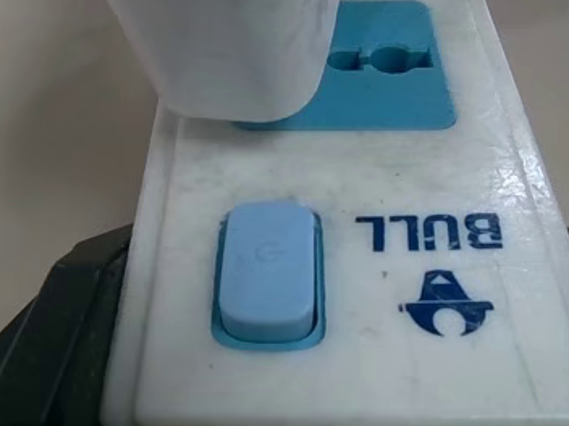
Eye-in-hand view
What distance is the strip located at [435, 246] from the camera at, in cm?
8.0 cm
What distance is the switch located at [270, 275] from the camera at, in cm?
7.4 cm
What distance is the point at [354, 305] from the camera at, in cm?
7.5 cm
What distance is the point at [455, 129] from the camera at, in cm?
9.2 cm
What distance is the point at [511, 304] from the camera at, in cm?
7.5 cm
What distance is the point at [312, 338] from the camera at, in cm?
7.2 cm
